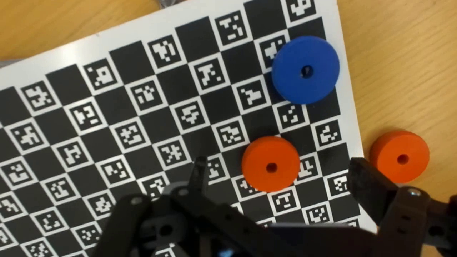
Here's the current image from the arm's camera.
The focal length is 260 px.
Prompt: Not the length, the width: how wide is the blue disc at pixel (305, 71) (mm)? Tell me briefly.
Response: About 37 mm.

